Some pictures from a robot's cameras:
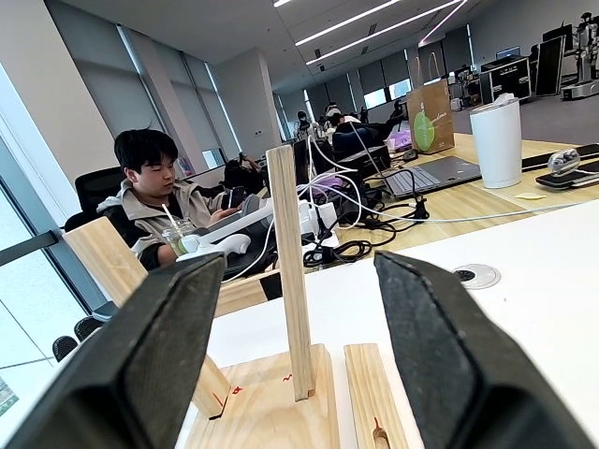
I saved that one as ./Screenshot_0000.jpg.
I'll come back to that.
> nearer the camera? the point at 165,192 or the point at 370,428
point at 370,428
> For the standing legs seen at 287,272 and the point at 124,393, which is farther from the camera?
standing legs seen at 287,272
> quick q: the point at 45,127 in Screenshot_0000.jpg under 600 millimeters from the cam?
No.
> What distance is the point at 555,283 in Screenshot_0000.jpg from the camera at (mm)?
316
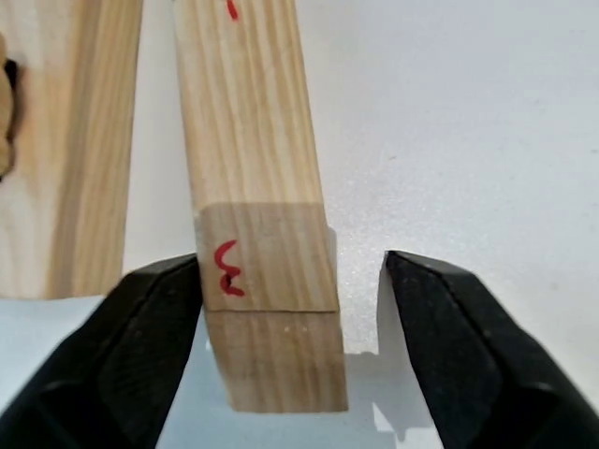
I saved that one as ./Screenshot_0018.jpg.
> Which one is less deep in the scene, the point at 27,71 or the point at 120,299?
point at 120,299
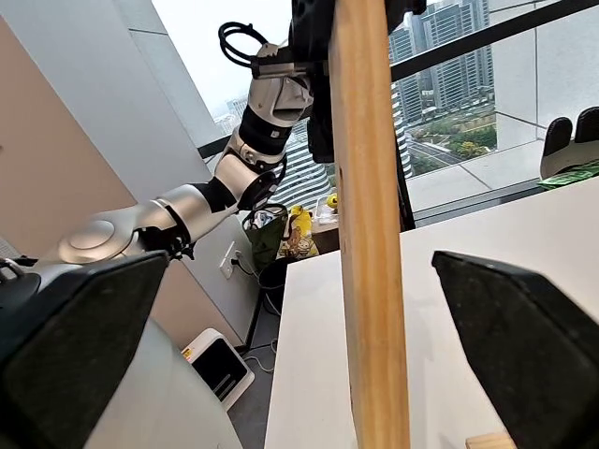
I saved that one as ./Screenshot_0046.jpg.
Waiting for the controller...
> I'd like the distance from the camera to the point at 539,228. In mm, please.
508
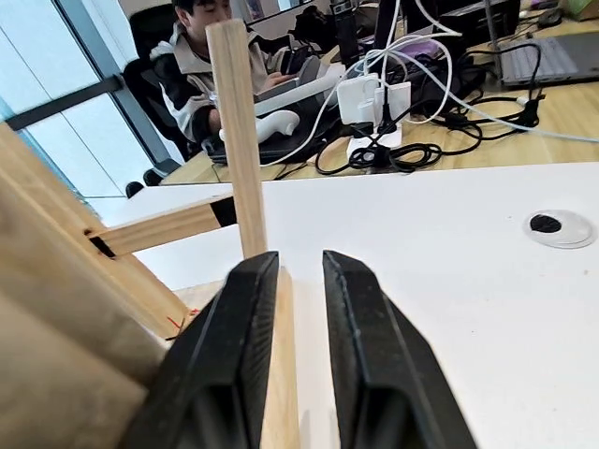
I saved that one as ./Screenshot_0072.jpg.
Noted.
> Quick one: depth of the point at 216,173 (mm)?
654
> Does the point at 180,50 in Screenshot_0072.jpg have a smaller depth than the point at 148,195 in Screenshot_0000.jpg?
Yes.
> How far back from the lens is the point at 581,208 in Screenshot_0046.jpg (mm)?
505
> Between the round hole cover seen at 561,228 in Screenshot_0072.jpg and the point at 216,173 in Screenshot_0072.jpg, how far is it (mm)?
602
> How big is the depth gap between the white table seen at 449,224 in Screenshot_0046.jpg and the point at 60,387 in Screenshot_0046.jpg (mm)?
554
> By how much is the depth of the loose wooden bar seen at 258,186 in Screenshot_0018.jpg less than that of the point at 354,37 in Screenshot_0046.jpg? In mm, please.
23
